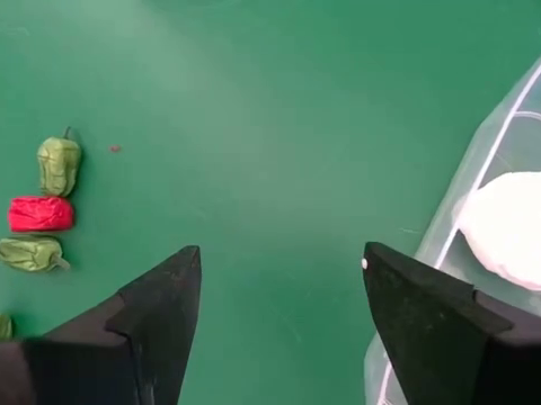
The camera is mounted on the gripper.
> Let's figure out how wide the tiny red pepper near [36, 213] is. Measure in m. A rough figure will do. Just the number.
0.02
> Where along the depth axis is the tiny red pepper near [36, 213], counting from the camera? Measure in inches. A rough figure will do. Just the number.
9
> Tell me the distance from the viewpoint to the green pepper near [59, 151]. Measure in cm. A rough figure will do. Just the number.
22
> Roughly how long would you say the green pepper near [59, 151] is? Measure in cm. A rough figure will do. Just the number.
4
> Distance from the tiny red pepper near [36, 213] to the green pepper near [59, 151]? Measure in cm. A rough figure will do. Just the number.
4
